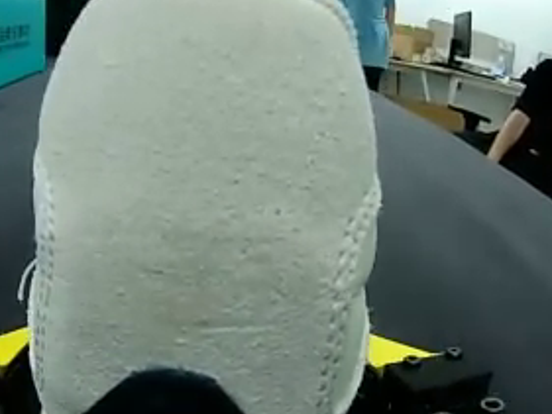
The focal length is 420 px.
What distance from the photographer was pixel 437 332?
177 mm

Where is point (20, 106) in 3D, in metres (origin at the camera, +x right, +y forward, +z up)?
(-0.308, 0.426, 0.121)

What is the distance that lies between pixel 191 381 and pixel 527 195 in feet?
1.362

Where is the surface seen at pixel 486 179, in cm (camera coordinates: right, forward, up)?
(22.1, 39.4, 2.4)

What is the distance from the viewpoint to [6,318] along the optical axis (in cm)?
13.7

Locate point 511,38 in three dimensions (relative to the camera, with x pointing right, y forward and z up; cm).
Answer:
(232.0, 325.0, 149.3)

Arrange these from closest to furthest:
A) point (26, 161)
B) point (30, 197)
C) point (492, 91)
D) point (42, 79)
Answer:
point (30, 197)
point (26, 161)
point (42, 79)
point (492, 91)

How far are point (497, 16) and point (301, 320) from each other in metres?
4.127

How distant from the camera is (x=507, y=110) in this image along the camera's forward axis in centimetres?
322.2

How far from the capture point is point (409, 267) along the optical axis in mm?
226

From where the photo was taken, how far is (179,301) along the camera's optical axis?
0.057 m

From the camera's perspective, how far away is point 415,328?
7.03 inches

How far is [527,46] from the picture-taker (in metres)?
3.295

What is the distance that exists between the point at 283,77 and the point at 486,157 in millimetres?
492

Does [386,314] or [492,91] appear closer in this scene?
[386,314]

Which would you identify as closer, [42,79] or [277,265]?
[277,265]

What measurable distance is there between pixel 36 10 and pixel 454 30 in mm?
3348

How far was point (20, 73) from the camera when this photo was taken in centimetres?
58.2

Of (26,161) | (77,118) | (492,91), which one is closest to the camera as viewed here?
(77,118)

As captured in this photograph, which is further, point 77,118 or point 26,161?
point 26,161

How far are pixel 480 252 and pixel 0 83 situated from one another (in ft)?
2.129

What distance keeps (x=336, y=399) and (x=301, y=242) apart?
30mm

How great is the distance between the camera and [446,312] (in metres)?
0.191
